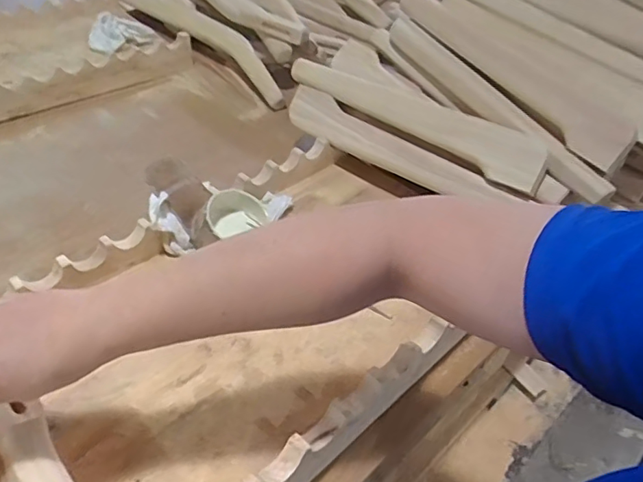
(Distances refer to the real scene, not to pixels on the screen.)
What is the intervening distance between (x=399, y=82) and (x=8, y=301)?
630 millimetres

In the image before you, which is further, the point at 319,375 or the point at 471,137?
the point at 471,137

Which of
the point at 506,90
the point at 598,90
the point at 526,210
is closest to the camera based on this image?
the point at 526,210

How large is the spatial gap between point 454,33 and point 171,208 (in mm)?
478

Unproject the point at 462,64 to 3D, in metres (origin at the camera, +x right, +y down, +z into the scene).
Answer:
(0.203, -0.255, 0.765)

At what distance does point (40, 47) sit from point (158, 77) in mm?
276

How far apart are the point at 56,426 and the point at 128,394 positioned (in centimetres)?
6.7

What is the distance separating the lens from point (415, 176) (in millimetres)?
741

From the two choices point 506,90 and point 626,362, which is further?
point 506,90

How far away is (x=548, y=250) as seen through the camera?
269 millimetres

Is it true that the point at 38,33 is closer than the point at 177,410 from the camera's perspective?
No

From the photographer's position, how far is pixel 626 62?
68.0 centimetres

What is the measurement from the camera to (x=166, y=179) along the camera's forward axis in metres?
0.648

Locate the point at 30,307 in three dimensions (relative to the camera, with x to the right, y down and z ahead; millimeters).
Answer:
(-195, 44, 355)

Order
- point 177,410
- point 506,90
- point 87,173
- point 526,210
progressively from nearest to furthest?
point 526,210 → point 177,410 → point 506,90 → point 87,173

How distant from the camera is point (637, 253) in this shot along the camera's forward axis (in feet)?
0.774

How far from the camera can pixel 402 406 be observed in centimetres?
53.1

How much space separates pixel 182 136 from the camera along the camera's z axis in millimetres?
924

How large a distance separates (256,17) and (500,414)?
31.23 inches

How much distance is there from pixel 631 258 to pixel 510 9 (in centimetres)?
66.0

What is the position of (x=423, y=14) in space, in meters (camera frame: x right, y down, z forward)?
(0.155, -0.343, 0.800)

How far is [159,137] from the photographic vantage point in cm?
91.4

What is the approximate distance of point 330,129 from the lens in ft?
2.600
